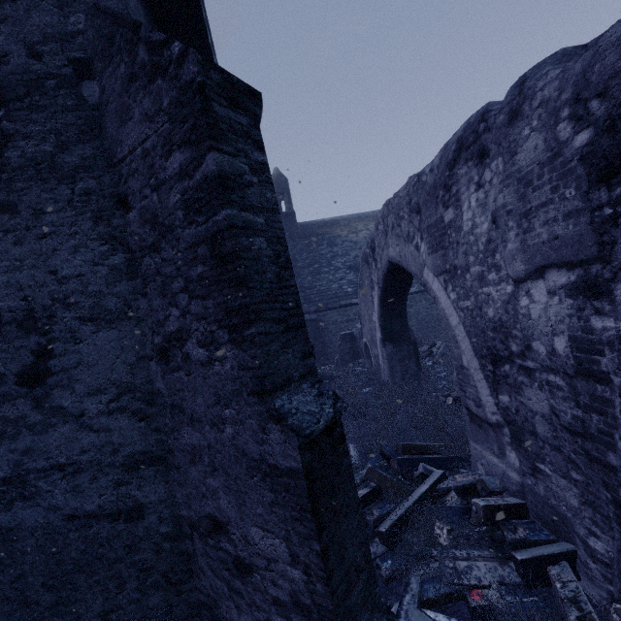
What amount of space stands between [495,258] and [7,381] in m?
4.96

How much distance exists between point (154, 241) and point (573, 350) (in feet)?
11.9

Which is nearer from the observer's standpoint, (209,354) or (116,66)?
(209,354)

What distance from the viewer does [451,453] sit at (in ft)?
16.7

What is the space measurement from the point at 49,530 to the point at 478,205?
17.7ft

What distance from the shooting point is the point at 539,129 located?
7.81 feet

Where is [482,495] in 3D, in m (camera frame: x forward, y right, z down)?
(3.77, 2.09, 2.24)

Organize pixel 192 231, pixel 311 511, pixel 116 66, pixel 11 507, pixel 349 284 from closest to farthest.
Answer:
1. pixel 311 511
2. pixel 192 231
3. pixel 116 66
4. pixel 11 507
5. pixel 349 284

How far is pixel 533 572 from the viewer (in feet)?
9.20

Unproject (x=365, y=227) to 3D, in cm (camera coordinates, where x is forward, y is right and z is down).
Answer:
(2114, 373, -565)

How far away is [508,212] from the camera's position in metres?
2.82

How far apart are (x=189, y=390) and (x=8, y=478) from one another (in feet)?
6.73

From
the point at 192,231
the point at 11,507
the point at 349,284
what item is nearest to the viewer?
the point at 192,231

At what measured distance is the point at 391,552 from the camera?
3463 mm

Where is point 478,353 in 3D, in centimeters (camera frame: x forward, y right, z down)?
(375, 203, 52)

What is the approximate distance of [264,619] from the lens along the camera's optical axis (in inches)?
101

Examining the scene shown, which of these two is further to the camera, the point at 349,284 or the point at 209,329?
the point at 349,284

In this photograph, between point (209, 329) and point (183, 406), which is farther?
point (183, 406)

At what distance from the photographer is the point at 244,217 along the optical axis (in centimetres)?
241

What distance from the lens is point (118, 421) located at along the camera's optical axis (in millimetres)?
3072

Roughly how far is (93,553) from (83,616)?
618mm

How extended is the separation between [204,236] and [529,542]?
4.21 metres

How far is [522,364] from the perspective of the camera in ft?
10.4
